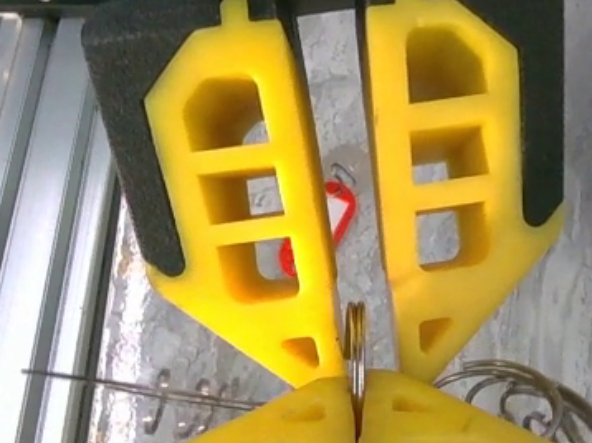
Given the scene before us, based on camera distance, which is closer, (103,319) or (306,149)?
(306,149)

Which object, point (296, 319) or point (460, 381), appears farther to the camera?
point (460, 381)

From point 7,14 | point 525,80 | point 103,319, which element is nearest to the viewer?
point 525,80

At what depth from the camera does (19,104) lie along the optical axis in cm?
33.2

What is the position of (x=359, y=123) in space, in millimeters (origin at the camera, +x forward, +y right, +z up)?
(315, 32, 49)

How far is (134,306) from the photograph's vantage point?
11.46 inches

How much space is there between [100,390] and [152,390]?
2.2cm

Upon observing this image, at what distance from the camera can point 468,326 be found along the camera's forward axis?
0.098 metres

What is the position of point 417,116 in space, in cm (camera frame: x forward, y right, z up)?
(8.8, 1.7, 1.5)

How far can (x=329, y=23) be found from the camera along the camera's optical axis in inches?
13.26

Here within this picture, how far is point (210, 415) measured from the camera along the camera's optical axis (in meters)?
0.273

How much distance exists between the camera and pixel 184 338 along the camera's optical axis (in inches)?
11.21

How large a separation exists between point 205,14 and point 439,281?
51mm

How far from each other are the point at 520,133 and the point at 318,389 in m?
0.045

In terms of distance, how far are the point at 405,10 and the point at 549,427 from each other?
0.743ft

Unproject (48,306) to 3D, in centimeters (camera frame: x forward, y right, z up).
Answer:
(29.5, -10.7, -3.7)

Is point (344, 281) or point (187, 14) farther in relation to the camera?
point (344, 281)

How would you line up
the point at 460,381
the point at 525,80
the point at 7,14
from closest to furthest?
the point at 525,80
the point at 460,381
the point at 7,14

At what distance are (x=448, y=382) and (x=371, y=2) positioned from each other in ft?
0.707

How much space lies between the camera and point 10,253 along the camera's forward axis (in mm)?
305

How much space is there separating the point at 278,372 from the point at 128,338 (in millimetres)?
199

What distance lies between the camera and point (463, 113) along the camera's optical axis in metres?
0.088

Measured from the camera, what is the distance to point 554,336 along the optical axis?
0.274 m
